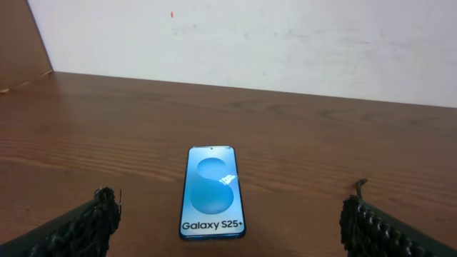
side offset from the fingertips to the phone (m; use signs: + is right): -0.022
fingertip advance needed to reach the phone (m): 0.142
